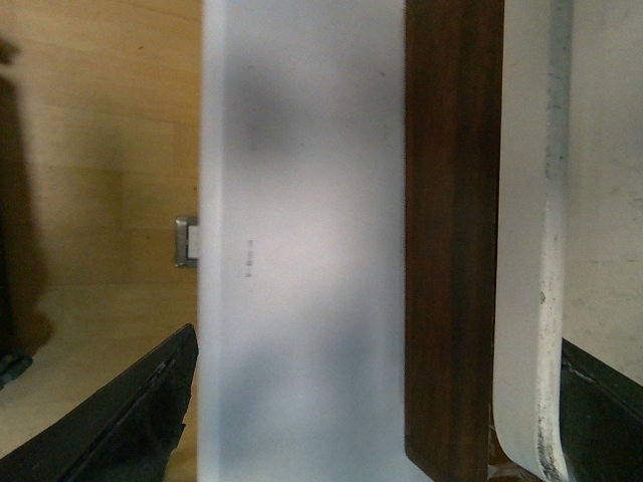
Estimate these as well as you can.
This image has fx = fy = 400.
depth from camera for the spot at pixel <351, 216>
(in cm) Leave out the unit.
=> 25.3
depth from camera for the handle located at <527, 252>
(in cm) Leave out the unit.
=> 8.8
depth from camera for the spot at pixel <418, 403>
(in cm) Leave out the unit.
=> 25.1
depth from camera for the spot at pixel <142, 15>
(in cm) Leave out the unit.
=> 89.0
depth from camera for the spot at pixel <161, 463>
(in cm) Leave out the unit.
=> 8.5
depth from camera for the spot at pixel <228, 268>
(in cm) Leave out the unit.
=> 22.2
